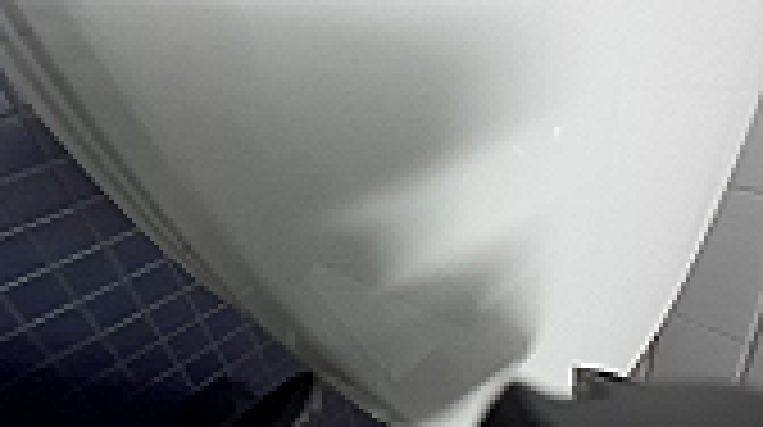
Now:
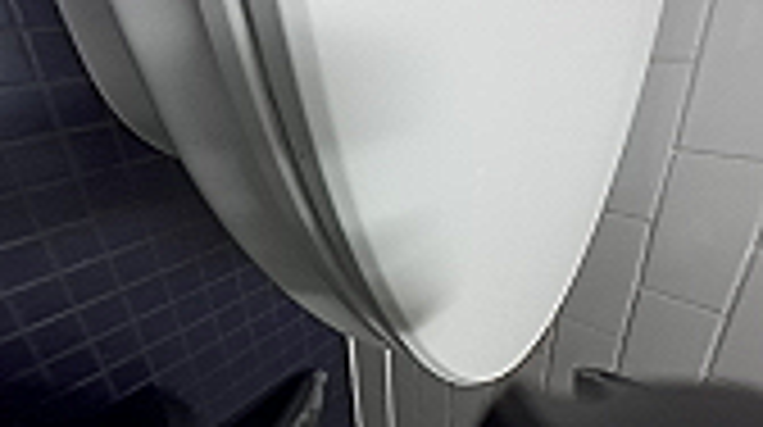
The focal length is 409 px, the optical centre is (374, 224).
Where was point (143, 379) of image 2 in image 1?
[217, 370]
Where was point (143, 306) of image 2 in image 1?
[207, 304]
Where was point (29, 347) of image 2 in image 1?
[108, 350]
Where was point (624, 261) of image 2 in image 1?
[758, 249]
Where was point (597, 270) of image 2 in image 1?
[716, 259]
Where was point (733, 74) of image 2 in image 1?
out of view
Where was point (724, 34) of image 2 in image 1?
out of view
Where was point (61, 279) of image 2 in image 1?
[127, 285]
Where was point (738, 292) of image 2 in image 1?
out of view
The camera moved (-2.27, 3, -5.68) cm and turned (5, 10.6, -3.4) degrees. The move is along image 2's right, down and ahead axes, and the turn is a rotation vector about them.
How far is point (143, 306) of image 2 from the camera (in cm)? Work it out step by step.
In image 1: (207, 304)
Lens distortion: small
Without the rotation = (207, 304) rotated by (-5, -10.6, 3.4) degrees = (99, 338)
Disparity in x = 99 - 143 = -44 px
Pixels from centre = 99 - 374 = -275 px
Depth = (focal length * move right - pixels from centre * move ahead) / disparity = (409 * (-2.27) - (-275) * (-5.68)) / (-44) = (-928.43 - 1562) / (-44) = -2490.43 / (-44) = 56.6 cm
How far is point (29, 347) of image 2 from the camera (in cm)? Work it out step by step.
In image 1: (108, 350)
Lens distortion: small
Without the rotation = (108, 350) rotated by (-5, -10.6, 3.4) degrees = (-38, 393)
Disparity in x = -38 - 29 = -67 px
Pixels from centre = -38 - 374 = -412 px
Depth = (focal length * move right - pixels from centre * move ahead) / disparity = (409 * (-2.27) - (-412) * (-5.68)) / (-67) = (-928.43 - 2340.16) / (-67) = -3268.59 / (-67) = 48.8 cm
